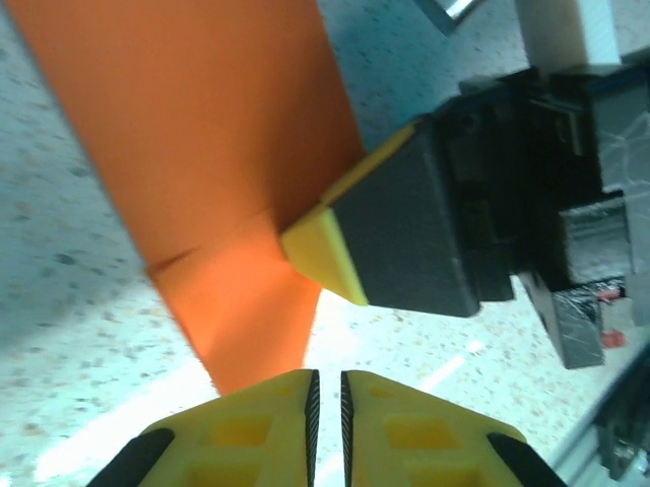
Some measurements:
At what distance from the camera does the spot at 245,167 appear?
14.4 cm
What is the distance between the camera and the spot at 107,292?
12.4 cm
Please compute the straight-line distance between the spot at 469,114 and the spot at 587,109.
3.3 cm
